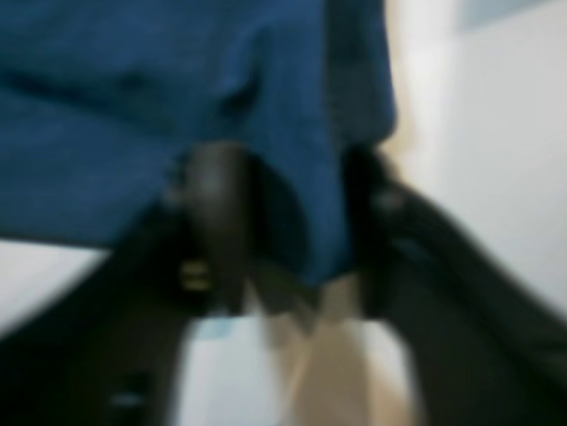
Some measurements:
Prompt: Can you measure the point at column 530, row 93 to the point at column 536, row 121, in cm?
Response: 0.8 centimeters

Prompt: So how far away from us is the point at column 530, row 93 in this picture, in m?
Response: 0.109 meters

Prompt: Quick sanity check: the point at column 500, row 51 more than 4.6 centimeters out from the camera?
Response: Yep

